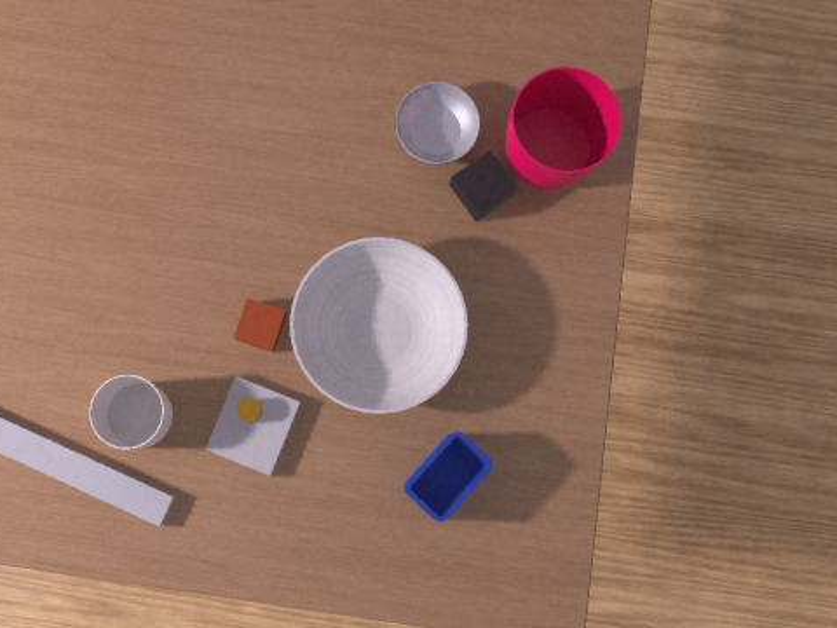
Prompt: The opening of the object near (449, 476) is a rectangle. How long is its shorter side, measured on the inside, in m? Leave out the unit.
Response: 0.040

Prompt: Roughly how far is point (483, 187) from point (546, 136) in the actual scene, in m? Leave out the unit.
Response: 0.096

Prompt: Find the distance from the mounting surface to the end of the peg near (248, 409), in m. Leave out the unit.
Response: 0.015

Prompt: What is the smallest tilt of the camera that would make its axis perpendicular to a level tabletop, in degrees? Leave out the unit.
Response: 9

